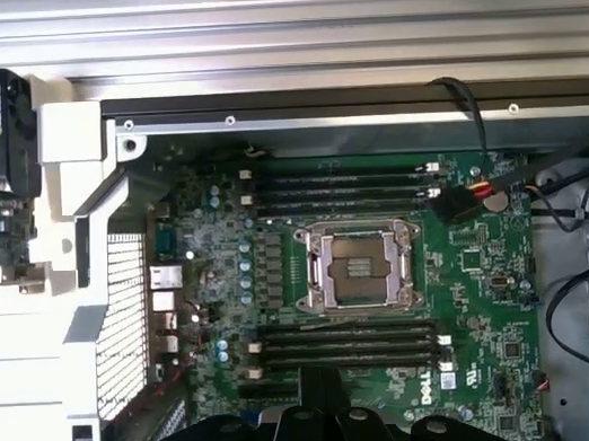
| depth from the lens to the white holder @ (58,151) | 21 cm |
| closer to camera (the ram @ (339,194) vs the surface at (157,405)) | the surface at (157,405) |
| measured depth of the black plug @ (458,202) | 23 cm |
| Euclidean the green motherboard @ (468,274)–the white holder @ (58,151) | 31 cm |
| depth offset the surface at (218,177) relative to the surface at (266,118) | 15 cm |
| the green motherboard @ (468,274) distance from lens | 36 cm |
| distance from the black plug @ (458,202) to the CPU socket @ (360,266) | 14 cm |
